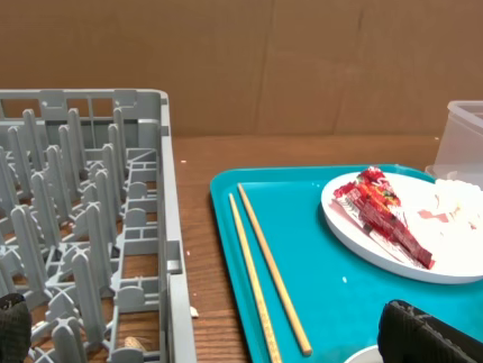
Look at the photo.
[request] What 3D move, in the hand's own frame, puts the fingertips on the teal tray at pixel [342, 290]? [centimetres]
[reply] right 12.0 cm, down 15.4 cm, forward 17.8 cm
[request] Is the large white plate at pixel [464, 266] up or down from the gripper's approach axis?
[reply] down
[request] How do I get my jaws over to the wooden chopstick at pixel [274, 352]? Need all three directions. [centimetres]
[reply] right 5.0 cm, down 15.3 cm, forward 11.3 cm
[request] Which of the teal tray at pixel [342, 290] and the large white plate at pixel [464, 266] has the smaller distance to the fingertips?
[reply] the teal tray
